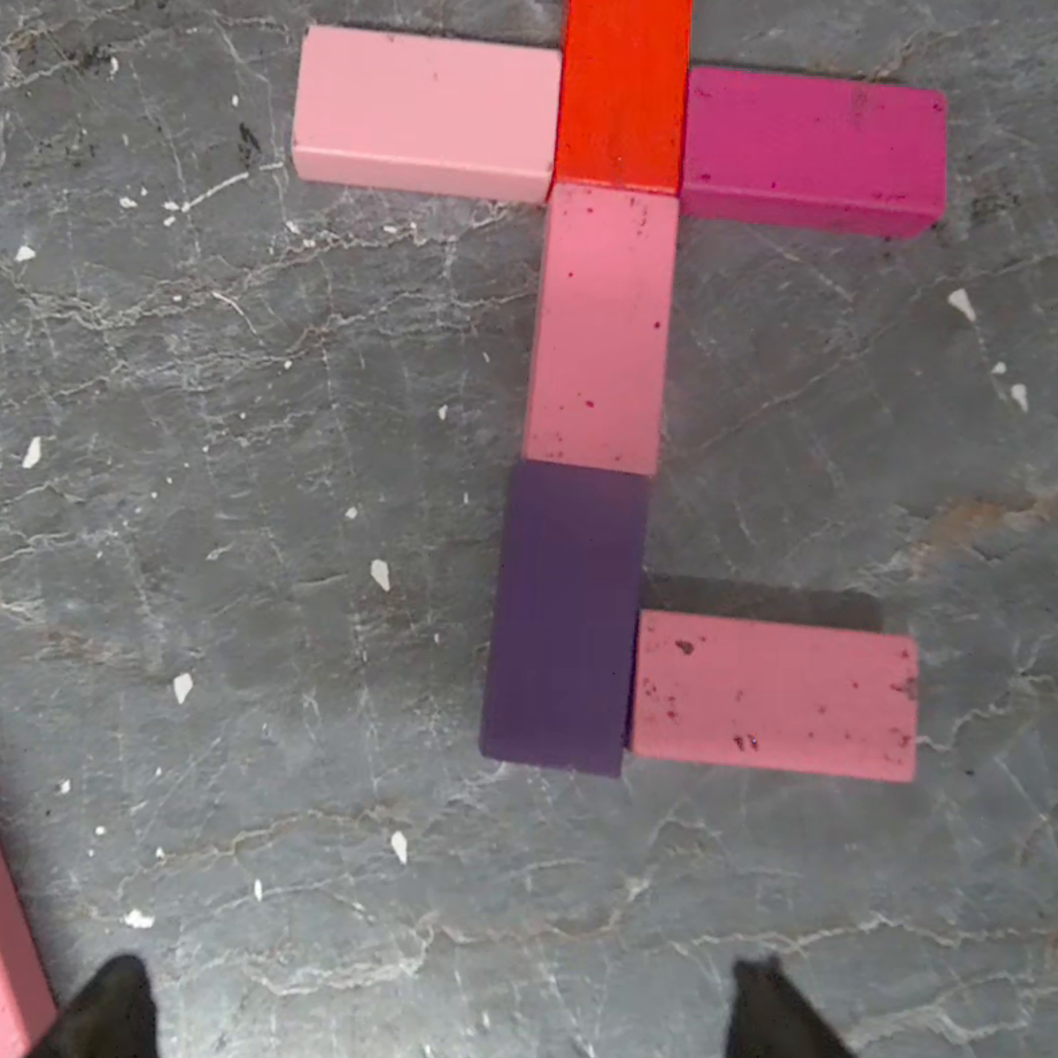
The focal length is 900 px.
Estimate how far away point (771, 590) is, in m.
0.21
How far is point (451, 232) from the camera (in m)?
0.22
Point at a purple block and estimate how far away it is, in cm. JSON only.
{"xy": [818, 154], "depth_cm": 20.6}
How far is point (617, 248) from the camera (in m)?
0.20
